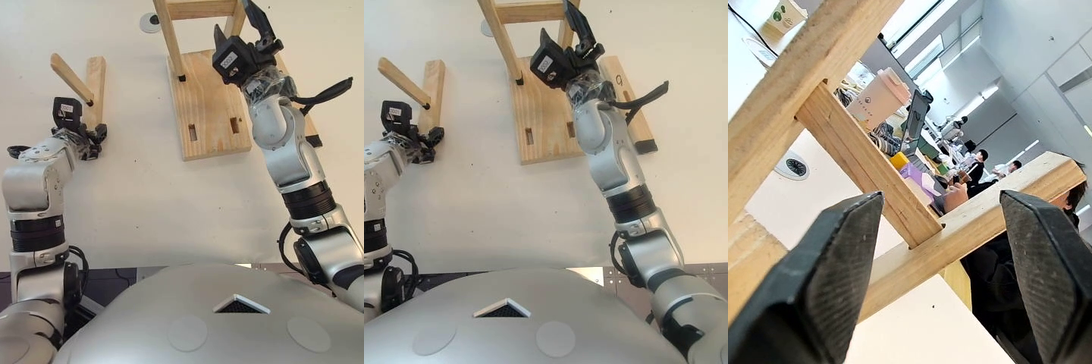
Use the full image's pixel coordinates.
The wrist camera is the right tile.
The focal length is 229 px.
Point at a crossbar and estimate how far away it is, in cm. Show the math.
Location: (866, 175)
Opposite edges: (853, 180), (882, 154)
Apparent size = √((882 − 853)² + (180 − 154)²) = 39 px
Physical size ≈ 2.6 cm
Depth = focal length × physical size ÷ apparent size = 229 × 2.6 ÷ 39 = 15.3 cm
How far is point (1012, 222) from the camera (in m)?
0.091
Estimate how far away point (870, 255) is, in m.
0.090
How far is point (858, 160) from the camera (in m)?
0.146
